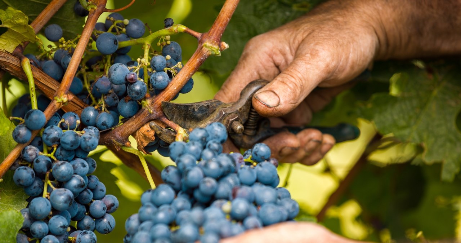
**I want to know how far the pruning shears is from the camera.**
59.4 cm

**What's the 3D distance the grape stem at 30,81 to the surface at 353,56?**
35.8 cm

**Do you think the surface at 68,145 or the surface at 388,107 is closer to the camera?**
The surface at 68,145

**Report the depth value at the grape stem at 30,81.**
51.7 cm

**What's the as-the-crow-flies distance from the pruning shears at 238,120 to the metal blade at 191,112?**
4.9 cm

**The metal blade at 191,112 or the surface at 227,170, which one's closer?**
The surface at 227,170

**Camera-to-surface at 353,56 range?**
71.1 cm

